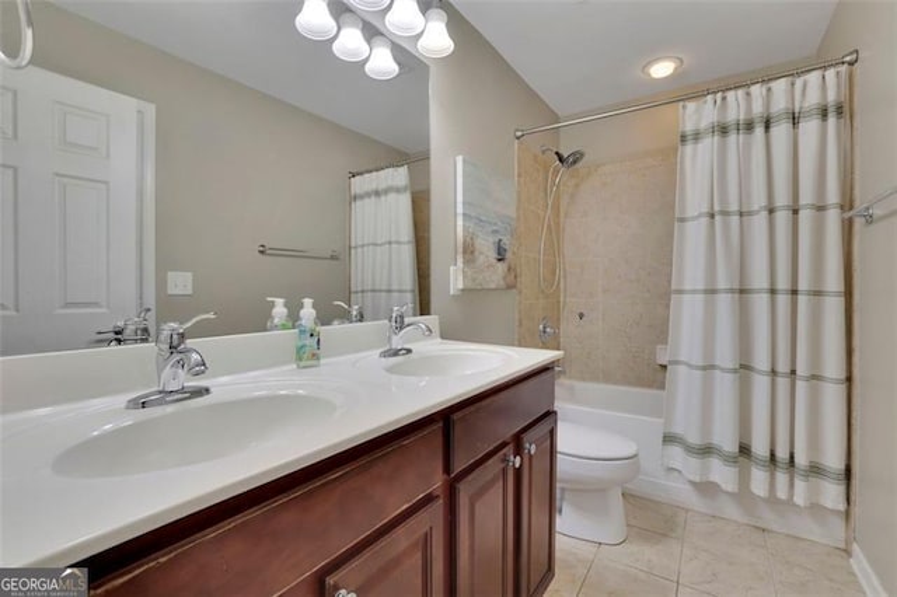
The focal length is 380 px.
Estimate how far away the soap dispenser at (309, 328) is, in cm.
103.5
